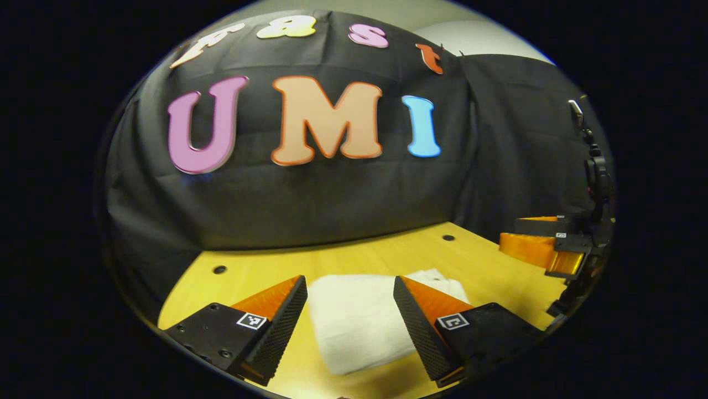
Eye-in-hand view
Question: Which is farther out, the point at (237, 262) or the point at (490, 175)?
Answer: The point at (490, 175) is further.

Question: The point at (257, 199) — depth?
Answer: 445 millimetres, roughly.

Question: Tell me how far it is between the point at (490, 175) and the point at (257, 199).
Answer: About 1029 millimetres.

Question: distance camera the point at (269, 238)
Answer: Roughly 507 millimetres.

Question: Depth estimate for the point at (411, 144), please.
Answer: The camera is 569 millimetres from the point at (411, 144).

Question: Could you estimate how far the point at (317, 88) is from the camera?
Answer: 392 millimetres, roughly.

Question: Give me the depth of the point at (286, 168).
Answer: About 445 millimetres from the camera.

